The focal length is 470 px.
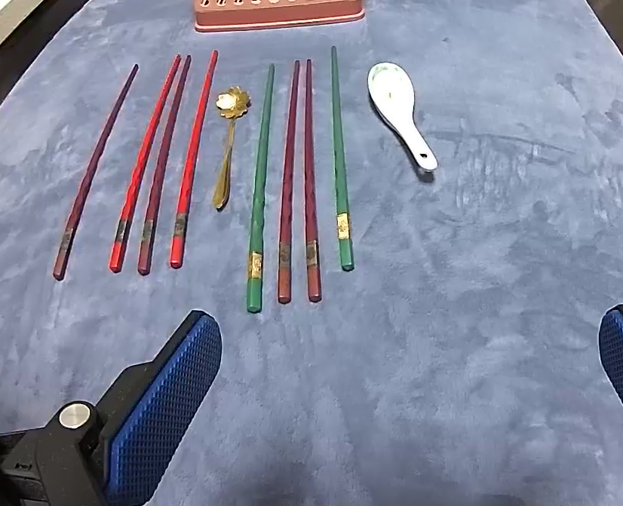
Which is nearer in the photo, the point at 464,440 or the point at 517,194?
the point at 464,440

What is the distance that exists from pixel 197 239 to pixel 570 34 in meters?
0.44

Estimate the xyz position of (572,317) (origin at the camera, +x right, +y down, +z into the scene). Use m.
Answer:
(0.155, 0.044, 0.251)

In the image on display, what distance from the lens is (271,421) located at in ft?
0.80

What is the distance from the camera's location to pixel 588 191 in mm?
300

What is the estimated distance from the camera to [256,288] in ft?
0.93

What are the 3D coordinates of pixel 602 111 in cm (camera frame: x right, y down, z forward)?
(25.8, -12.3, 34.5)

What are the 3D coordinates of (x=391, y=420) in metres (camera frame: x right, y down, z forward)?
(0.039, 0.090, 0.236)

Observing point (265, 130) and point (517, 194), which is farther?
point (265, 130)

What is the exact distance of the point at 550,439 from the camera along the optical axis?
21.5cm

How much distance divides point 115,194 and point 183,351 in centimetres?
27.2

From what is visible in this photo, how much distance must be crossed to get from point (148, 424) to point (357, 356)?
0.18 m

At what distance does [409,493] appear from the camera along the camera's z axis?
0.21 metres

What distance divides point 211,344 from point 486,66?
1.251 ft

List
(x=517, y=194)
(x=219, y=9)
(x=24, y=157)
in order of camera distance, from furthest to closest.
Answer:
(x=219, y=9) > (x=24, y=157) > (x=517, y=194)

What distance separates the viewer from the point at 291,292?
28.4 cm

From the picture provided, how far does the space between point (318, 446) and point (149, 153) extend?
0.26 meters

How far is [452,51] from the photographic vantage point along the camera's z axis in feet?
1.33

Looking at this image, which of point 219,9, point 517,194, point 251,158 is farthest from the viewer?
point 219,9

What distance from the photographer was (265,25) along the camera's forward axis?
1.458ft

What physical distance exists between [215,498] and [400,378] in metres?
0.12

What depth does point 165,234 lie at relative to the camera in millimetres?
316
